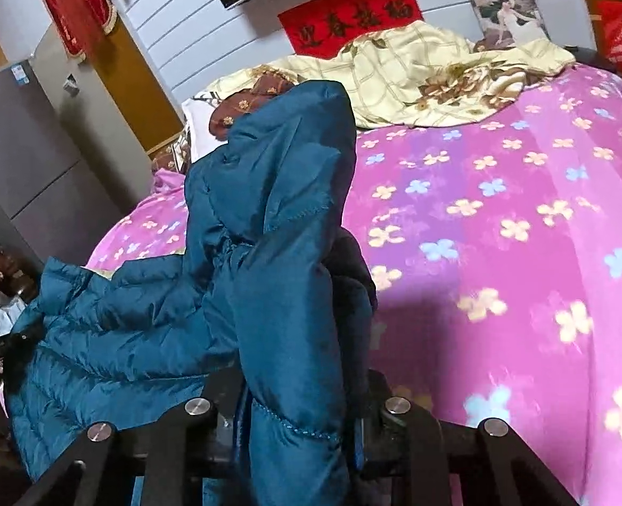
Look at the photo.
Depth-wise, of the spot at x=50, y=170 and the spot at x=449, y=330, the nearer is the spot at x=449, y=330.
Straight-line distance, the spot at x=187, y=73 to the spot at x=449, y=330: 146.0 centimeters.
In this photo, of the spot at x=543, y=423 and the spot at x=176, y=42, the one closer to the camera is the spot at x=543, y=423.
Measured from the camera, the spot at x=187, y=73 is 123.4 centimeters away.
The estimated depth of the spot at x=268, y=432 from the camera is 7.5 centimeters.
A string stretched from the spot at x=50, y=170 to the spot at x=268, y=432 would measure 171.8 centimeters.
